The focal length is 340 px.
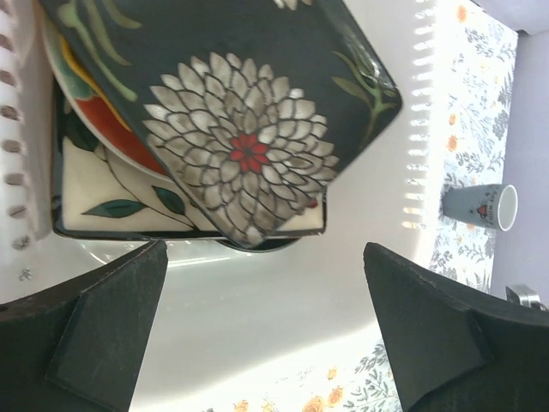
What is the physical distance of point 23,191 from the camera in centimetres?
12.2

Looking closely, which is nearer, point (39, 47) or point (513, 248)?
point (39, 47)

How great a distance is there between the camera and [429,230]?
267 millimetres

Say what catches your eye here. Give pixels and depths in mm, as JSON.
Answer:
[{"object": "red-and-teal round plate", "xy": [104, 116], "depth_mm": 207}, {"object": "cream square floral plate", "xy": [104, 193], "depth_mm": 222}]

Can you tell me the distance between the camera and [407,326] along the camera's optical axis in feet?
0.343

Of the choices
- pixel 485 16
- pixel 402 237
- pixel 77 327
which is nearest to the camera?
pixel 77 327

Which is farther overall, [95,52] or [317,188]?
[317,188]

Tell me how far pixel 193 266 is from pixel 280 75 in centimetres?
18.2

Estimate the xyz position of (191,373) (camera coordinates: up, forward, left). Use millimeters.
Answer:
(-92, 187, 43)

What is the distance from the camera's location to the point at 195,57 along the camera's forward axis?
21.8 centimetres

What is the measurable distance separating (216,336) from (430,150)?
0.212 meters

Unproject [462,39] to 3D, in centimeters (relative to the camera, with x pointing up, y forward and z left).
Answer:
(27.4, 53.7, -31.5)

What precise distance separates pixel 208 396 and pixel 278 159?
15.1cm

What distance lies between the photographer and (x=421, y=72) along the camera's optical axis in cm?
26.0

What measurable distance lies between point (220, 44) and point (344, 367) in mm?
423

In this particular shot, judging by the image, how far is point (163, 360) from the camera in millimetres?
194

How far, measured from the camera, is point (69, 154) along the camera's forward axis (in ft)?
0.695

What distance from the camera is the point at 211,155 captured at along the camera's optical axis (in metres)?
0.213
